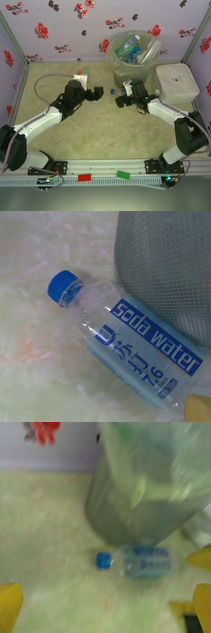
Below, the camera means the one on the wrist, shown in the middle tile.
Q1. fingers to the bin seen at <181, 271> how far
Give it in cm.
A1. My estimate: 9.8 cm.

